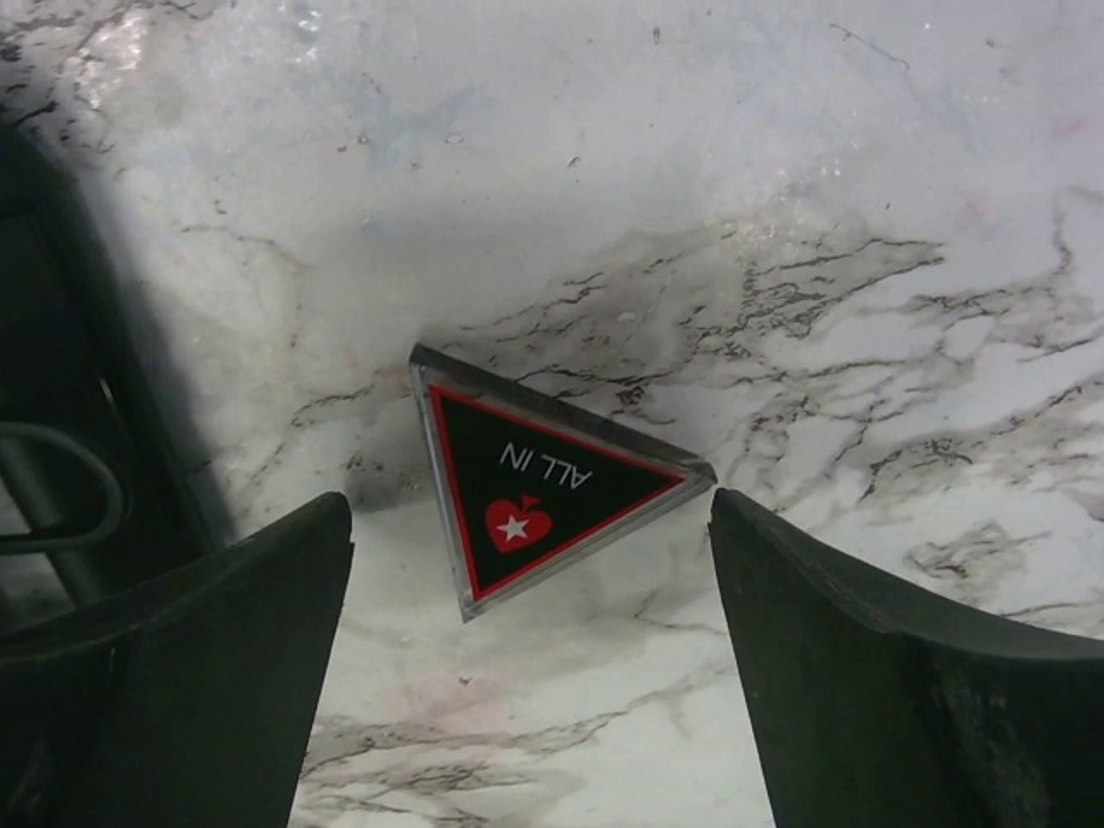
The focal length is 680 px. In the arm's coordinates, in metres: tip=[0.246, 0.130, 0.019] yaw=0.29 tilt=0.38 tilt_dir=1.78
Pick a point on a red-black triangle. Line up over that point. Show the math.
Red-black triangle: at (539, 490)
Spot straight below the gripper: (530, 504)
Offset right in the picture ≈ 0.002 m
Offset up in the picture ≈ 0.004 m
Picture right, in the arm's axes = (cos(yaw), sin(yaw)) = (cos(0.29), sin(0.29)) = (0.958, 0.286)
Picture up, in the arm's axes = (-sin(yaw), cos(yaw)) = (-0.286, 0.958)
Move = offset right * picture right + offset up * picture up = 0.002 * (0.958, 0.286) + 0.004 * (-0.286, 0.958) = (0.001, 0.004) m
New position = tip + move = (0.246, 0.130) + (0.001, 0.004) = (0.247, 0.134) m
Distance to move = sqrt(0.001^2 + 0.004^2) = 0.004 m
Lined up to begin with (within 0.02 m)? 0.004 < 0.02, so yes
